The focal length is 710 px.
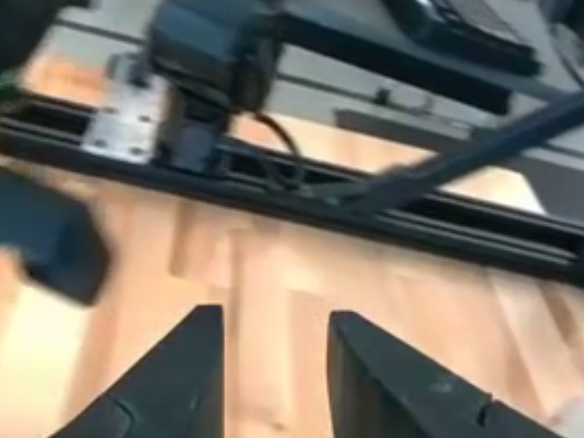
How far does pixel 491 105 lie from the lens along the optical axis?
841mm

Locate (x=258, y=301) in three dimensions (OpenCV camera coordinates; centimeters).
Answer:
(-2.4, 5.7, 48.7)

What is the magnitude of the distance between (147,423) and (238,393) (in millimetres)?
361

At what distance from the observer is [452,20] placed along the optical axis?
817 millimetres

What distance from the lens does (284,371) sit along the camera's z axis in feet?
1.46

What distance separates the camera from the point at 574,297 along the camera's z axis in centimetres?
61.7

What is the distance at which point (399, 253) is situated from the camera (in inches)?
23.10

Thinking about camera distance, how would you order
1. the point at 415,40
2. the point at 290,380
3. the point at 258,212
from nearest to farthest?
the point at 290,380 < the point at 258,212 < the point at 415,40

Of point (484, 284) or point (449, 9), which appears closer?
point (484, 284)

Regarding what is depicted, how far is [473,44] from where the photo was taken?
82.5cm

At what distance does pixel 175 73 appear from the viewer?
0.50 metres

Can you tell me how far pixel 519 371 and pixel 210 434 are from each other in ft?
1.55

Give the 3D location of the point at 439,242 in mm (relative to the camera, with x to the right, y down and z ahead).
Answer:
(119, 20, 597)

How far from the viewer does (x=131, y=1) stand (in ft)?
9.30

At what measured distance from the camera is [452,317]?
0.54 meters

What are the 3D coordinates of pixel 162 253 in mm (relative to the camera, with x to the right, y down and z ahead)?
(-93, 25, 495)

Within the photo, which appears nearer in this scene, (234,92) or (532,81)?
(234,92)

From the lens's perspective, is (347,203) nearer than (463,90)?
Yes

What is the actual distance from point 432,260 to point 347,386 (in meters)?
0.51

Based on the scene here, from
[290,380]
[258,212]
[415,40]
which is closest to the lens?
[290,380]

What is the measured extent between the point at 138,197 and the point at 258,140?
0.15m

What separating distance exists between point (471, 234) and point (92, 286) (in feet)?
1.41

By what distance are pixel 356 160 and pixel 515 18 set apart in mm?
398
